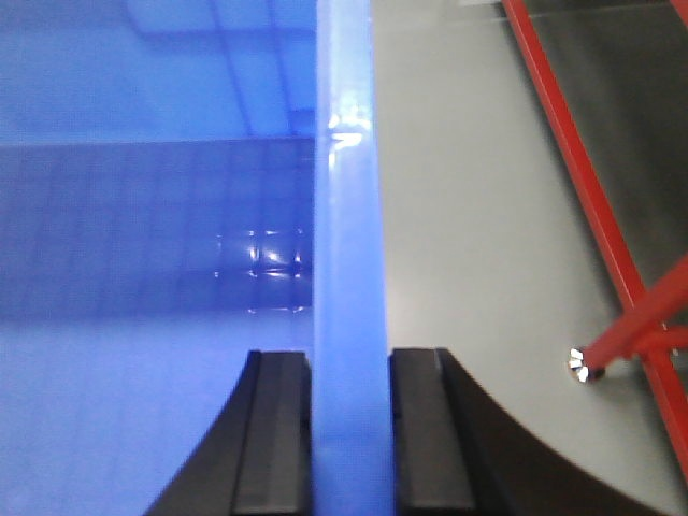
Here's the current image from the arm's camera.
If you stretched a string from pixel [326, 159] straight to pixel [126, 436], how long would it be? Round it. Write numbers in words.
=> twenty-one centimetres
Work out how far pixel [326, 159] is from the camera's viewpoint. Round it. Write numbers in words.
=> eleven centimetres
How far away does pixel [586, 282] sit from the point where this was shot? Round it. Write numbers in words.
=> one hundred thirty-two centimetres
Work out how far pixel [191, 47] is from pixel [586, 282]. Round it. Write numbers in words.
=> one hundred twenty-seven centimetres
